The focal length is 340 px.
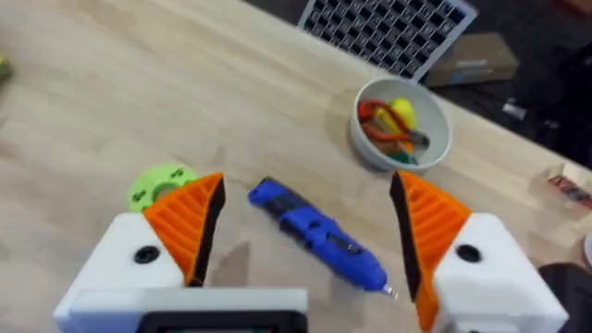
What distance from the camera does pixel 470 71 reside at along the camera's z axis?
73.87 inches

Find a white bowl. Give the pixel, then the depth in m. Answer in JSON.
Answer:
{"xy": [403, 124], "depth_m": 0.496}

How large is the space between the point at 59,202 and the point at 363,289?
0.382 meters

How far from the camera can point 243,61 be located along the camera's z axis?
0.546 m

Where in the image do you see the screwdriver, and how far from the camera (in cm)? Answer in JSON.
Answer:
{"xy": [320, 233], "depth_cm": 42.0}

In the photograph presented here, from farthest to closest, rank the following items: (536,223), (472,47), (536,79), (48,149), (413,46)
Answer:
(536,79)
(472,47)
(413,46)
(536,223)
(48,149)

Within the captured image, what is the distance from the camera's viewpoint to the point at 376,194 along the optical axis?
1.665 feet

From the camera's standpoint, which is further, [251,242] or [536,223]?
[536,223]

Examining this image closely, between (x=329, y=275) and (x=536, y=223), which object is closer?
(x=329, y=275)

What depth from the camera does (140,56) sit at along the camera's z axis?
1.652ft

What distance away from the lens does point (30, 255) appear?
0.374 meters

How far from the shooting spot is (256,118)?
0.509 metres

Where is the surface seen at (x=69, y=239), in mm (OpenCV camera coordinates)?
(-266, 89, 390)

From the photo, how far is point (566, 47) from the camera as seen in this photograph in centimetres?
231.3

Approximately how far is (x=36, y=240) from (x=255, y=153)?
0.276 metres

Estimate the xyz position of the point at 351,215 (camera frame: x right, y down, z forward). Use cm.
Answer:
(7.2, 7.7, 48.4)

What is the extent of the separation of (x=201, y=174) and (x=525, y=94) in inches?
86.29

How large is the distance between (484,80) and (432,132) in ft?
5.854

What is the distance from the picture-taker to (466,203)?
0.540m
